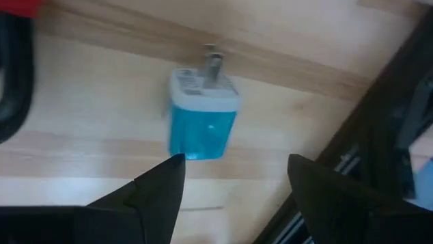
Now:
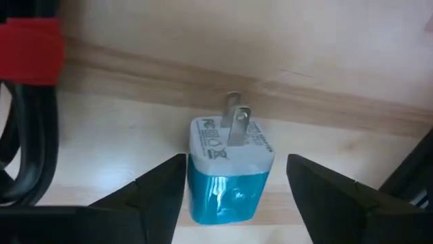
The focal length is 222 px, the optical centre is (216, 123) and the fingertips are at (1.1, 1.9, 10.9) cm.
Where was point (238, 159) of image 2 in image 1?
[211, 98]
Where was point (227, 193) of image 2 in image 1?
[200, 125]
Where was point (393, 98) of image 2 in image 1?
[334, 63]
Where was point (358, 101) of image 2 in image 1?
[306, 64]
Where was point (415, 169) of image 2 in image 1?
[351, 129]
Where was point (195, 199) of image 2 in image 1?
[172, 131]
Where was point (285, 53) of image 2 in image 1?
[246, 14]
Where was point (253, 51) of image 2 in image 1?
[219, 9]
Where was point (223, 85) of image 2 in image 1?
[196, 39]
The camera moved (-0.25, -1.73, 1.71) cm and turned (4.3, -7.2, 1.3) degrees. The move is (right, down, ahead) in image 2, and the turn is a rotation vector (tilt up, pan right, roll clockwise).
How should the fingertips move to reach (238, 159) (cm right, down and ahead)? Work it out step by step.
In image 1: (211, 98)
Lens distortion: small
Without the rotation = (211, 98) rotated by (-4.3, 7.2, -1.3) degrees = (239, 115)
Shift in y = 115 − 159 = -44 px
Pixels from centre = 115 − 123 = -8 px
Depth = (focal length × move down − pixels from centre × move ahead) ÷ shift = (222 × (-1.73) − (-8) × 1.71) ÷ (-44) = (-384.06 − (-13.68)) ÷ (-44) = -370.38 ÷ (-44) = 8.4 cm
Right of the camera = (x − centre x) × depth ÷ focal length = (238 − 216) × 8.4 ÷ 222 = 0.8 cm
Down from the camera = (y − centre y) × depth ÷ focal length = (159 − 123) × 8.4 ÷ 222 = 1.4 cm
Offset = (right, down, depth) − fingertips = (0.8, 1.4, 8.4) − (1.1, 1.9, 10.9) = (-0.3, -0.5, -2.5) cm
Between the fingers? maybe
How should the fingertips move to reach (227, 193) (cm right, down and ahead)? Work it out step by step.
In image 1: (200, 125)
Lens distortion: small
Without the rotation = (200, 125) rotated by (-4.3, 7.2, -1.3) degrees = (228, 142)
Shift in y = 142 − 193 = -51 px
Pixels from centre = 142 − 123 = 19 px
Depth = (focal length × move down − pixels from centre × move ahead) ÷ shift = (222 × (-1.73) − 19 × 1.71) ÷ (-51) = (-384.06 − 32.49) ÷ (-51) = -416.55 ÷ (-51) = 8.2 cm
Right of the camera = (x − centre x) × depth ÷ focal length = (227 − 216) × 8.2 ÷ 222 = 0.4 cm
Down from the camera = (y − centre y) × depth ÷ focal length = (193 − 123) × 8.2 ÷ 222 = 2.6 cm
Offset = (right, down, depth) − fingertips = (0.4, 2.6, 8.2) − (1.1, 1.9, 10.9) = (-0.7, 0.7, -2.7) cm
Between the fingers? maybe
